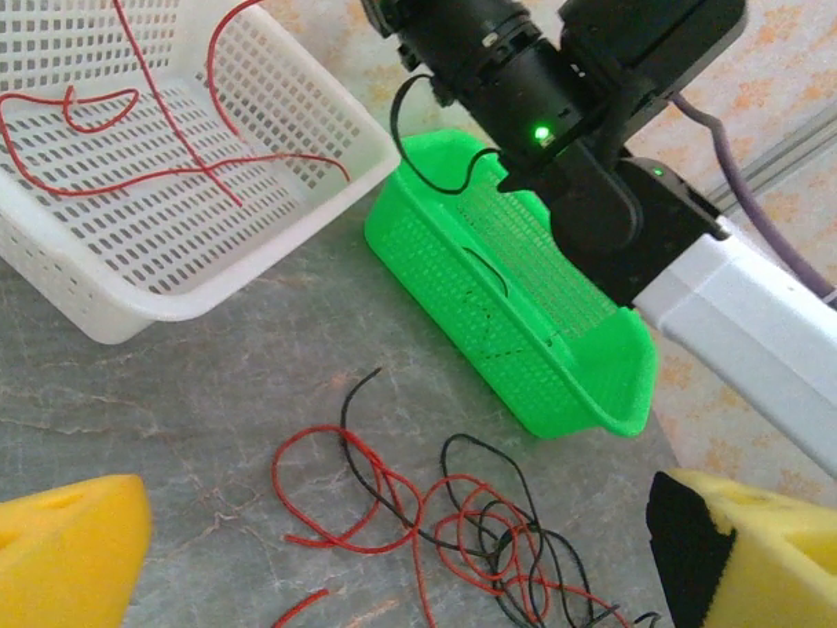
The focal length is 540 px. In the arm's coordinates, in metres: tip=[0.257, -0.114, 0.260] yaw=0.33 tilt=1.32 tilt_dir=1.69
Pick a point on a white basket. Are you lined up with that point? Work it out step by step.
White basket: pixel (159, 249)
Going straight down, the gripper lands: below the picture
Gap right in the picture: about -0.039 m
Gap up in the picture: about 0.270 m
Picture right, in the arm's axes = (cos(yaw), sin(yaw)) = (cos(0.33), sin(0.33)) = (0.946, 0.324)
Picture up, in the arm's axes = (-sin(yaw), cos(yaw)) = (-0.324, 0.946)
Move = gap right * picture right + gap up * picture up = -0.039 * (0.946, 0.324) + 0.270 * (-0.324, 0.946) = (-0.124, 0.243) m
New position = tip + move = (0.257, -0.114) + (-0.124, 0.243) = (0.133, 0.129) m
Length of the move = sqrt((-0.124)^2 + 0.243^2) = 0.273 m
Lined up (within 0.02 m)? 0.273 >= 0.02, so no
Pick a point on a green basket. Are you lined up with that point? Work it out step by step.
Green basket: pixel (493, 300)
Going straight down, the gripper lands: below the picture
Gap right in the picture: about 0.227 m
Gap up in the picture: about 0.305 m
Picture right, in the arm's axes = (cos(yaw), sin(yaw)) = (cos(0.33), sin(0.33)) = (0.946, 0.324)
Picture up, in the arm's axes = (-sin(yaw), cos(yaw)) = (-0.324, 0.946)
Move = gap right * picture right + gap up * picture up = 0.227 * (0.946, 0.324) + 0.305 * (-0.324, 0.946) = (0.116, 0.362) m
New position = tip + move = (0.257, -0.114) + (0.116, 0.362) = (0.373, 0.248) m
Length of the move = sqrt(0.116^2 + 0.362^2) = 0.380 m
Lined up (within 0.02 m)? 0.380 >= 0.02, so no
